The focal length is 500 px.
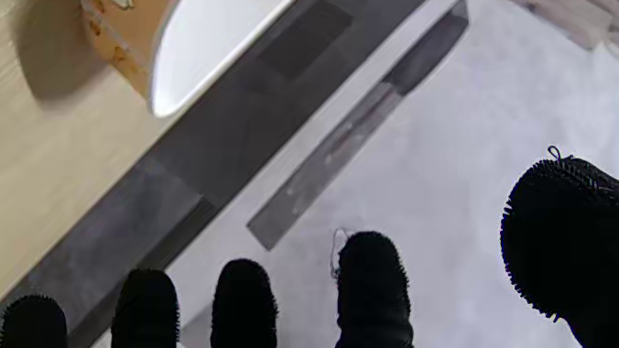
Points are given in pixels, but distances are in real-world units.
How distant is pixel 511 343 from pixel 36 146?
1.482ft

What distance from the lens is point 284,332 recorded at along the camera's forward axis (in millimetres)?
466

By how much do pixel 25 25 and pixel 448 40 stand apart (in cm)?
52.9

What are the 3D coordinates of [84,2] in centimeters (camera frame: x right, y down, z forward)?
(-10.5, -8.0, 22.6)

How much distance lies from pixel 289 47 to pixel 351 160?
153 mm

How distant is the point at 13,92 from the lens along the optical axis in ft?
0.75

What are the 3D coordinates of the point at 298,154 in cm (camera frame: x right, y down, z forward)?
(-1.3, -2.1, 53.6)

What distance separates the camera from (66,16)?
22.9 centimetres

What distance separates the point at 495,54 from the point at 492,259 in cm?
26.2

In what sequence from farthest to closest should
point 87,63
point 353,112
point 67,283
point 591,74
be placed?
point 591,74 → point 353,112 → point 67,283 → point 87,63

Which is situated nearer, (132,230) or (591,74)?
(132,230)

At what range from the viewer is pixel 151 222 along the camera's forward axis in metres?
0.47

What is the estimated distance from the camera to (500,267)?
52.7 centimetres

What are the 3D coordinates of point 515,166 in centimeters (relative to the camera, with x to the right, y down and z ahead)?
(22.6, -0.8, 58.1)

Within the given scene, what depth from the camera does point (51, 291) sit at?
428mm

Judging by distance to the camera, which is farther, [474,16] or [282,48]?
[474,16]

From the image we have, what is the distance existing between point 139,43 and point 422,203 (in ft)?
1.28

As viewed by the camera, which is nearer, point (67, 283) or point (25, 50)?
point (25, 50)

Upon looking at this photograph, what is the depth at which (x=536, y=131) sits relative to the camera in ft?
1.99

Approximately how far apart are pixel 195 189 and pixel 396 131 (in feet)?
0.76

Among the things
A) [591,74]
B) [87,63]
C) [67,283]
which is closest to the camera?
[87,63]

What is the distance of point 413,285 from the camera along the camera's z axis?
508 millimetres

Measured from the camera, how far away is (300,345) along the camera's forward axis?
1.526 ft
